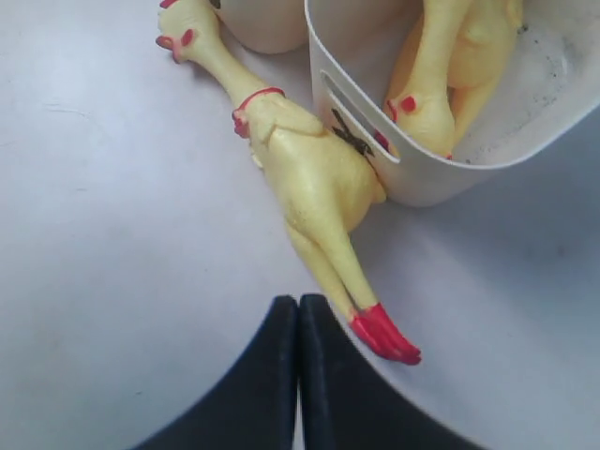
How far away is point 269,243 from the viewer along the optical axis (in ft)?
1.282

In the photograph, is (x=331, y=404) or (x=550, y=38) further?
(x=550, y=38)

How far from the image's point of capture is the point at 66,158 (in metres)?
0.412

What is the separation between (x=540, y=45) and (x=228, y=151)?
289 mm

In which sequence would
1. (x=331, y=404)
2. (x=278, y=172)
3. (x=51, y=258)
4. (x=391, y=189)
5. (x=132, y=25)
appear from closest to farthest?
(x=331, y=404) < (x=278, y=172) < (x=391, y=189) < (x=51, y=258) < (x=132, y=25)

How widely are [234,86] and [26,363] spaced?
0.276 metres

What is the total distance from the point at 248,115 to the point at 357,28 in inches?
4.63

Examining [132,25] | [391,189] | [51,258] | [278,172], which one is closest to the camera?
[278,172]

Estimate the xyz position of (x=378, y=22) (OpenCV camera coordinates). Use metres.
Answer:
(0.067, -0.154, 0.390)

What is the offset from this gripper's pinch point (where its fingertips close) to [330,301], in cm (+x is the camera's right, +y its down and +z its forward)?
(2.5, 4.5, 25.7)

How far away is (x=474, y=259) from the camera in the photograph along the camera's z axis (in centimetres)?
38.5

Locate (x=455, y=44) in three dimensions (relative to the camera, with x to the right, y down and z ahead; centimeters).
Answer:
(11.4, -11.7, 33.9)

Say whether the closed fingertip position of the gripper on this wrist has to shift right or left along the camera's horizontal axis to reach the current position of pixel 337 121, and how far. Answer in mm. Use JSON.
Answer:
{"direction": "right", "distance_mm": 28}

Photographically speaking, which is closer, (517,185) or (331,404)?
(331,404)

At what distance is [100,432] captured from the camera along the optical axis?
0.359 m

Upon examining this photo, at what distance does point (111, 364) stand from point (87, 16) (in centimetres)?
32.0

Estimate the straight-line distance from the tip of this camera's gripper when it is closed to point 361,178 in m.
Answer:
0.221

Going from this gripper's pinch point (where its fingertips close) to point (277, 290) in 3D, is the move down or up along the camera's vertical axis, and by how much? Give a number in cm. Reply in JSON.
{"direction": "down", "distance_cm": 3.6}

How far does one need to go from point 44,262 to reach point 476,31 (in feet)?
1.270

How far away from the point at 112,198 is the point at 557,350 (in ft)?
1.263

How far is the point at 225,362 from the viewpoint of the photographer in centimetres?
36.8

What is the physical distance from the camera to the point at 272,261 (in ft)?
1.270

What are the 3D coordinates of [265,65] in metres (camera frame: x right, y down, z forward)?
(-0.030, -0.130, 0.431)

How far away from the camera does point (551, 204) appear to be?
395 millimetres

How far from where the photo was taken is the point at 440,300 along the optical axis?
37.7 centimetres

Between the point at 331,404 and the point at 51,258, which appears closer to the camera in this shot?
the point at 331,404

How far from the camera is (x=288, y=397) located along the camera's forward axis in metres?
0.073
